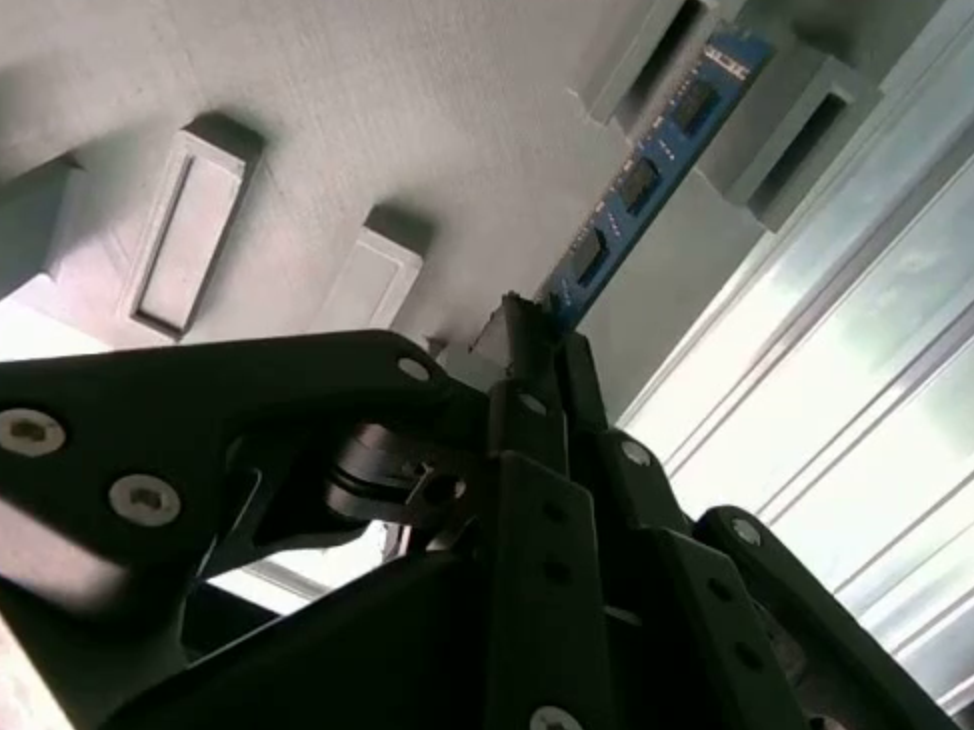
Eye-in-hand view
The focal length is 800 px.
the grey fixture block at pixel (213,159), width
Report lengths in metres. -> 0.018
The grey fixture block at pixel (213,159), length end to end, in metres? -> 0.058
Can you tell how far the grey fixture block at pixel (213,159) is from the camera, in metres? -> 0.184
